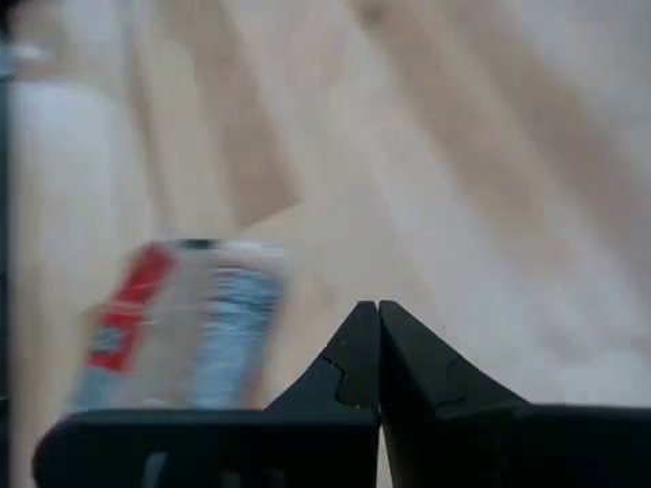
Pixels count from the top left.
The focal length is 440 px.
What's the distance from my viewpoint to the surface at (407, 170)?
approximately 27.4 centimetres
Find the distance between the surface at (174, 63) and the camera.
approximately 38.9 centimetres
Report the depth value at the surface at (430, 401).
approximately 6.0 centimetres
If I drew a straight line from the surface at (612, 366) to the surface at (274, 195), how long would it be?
approximately 21.6 centimetres
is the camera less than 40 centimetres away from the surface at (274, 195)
yep
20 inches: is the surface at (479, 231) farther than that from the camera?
nope
